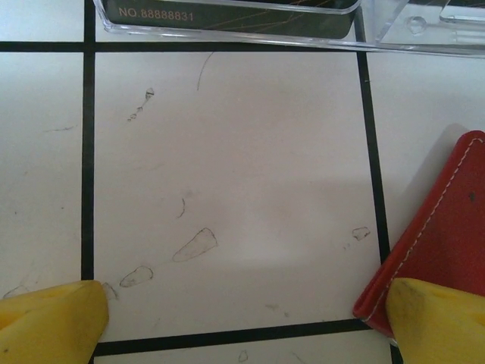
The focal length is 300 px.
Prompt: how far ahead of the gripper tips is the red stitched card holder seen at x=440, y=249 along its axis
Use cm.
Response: approx. 1.0 centimeters

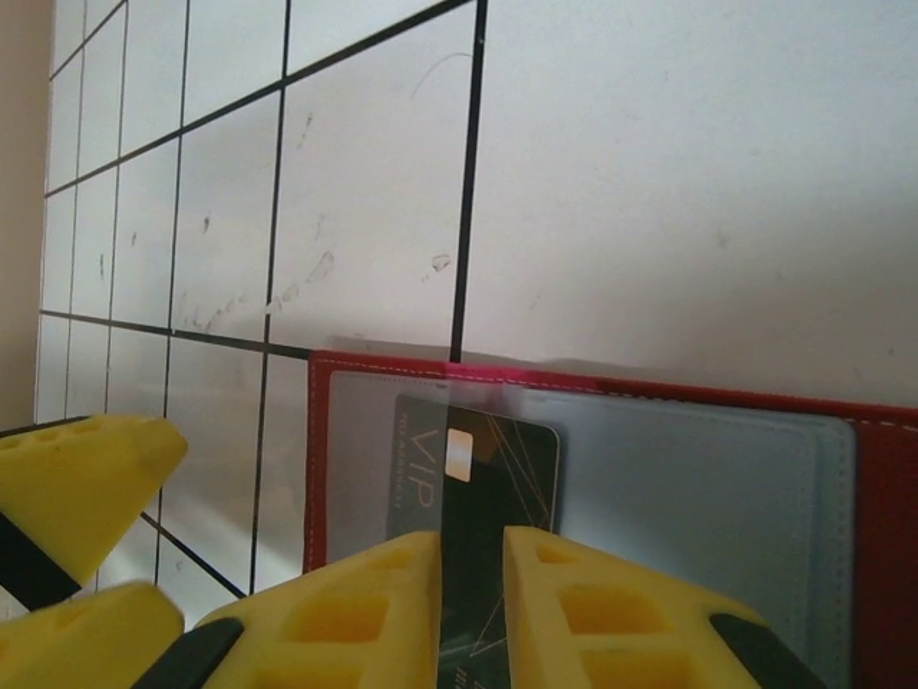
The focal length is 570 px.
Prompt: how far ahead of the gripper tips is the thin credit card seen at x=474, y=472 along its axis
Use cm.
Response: approx. 3.7 centimeters

